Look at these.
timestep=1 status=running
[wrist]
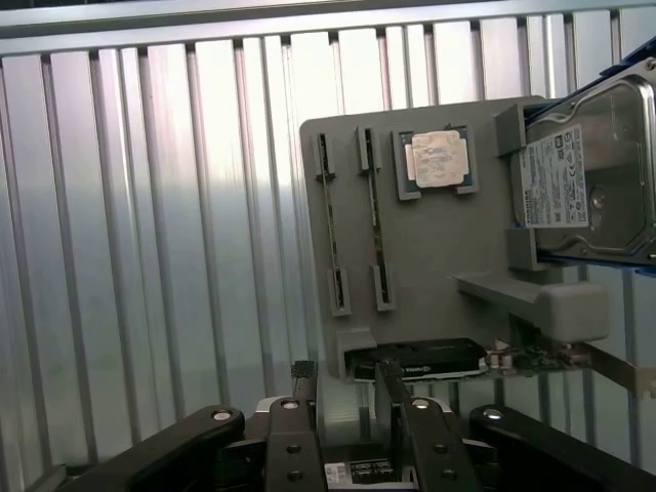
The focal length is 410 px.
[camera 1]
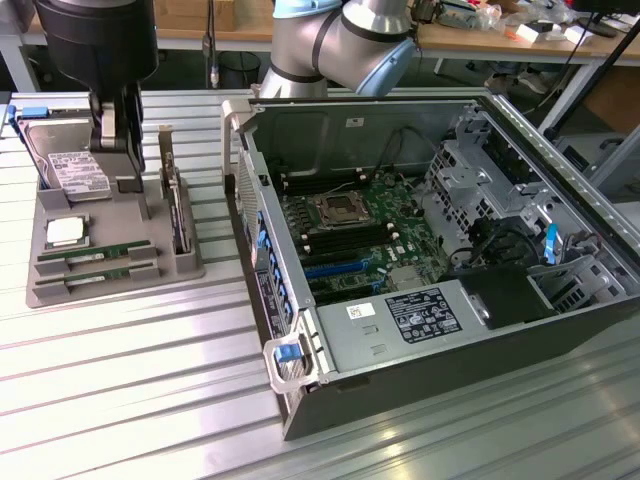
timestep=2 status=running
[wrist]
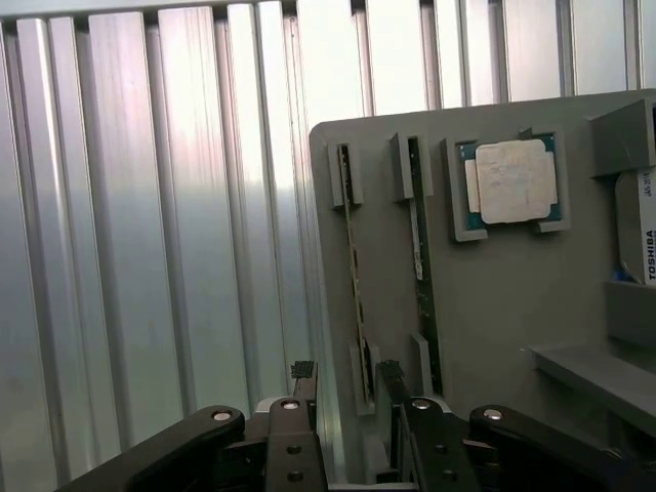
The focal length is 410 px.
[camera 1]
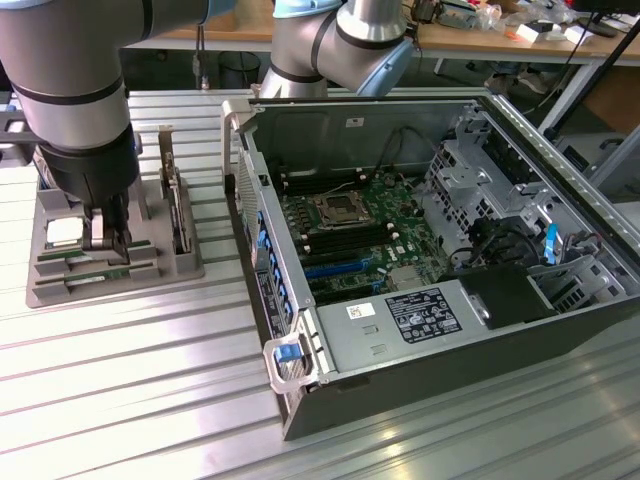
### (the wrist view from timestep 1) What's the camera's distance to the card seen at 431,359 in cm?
The camera is 27.1 centimeters from the card seen at 431,359.

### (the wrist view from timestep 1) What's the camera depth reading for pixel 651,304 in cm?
I'd estimate 35.1 centimeters.

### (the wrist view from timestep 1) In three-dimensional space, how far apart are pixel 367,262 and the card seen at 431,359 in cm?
Roughly 9.6 centimeters.

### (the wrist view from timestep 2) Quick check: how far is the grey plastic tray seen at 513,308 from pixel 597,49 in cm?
approx 16.0 centimeters

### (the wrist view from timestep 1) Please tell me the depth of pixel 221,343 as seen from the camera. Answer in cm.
Approximately 34.4 centimeters.

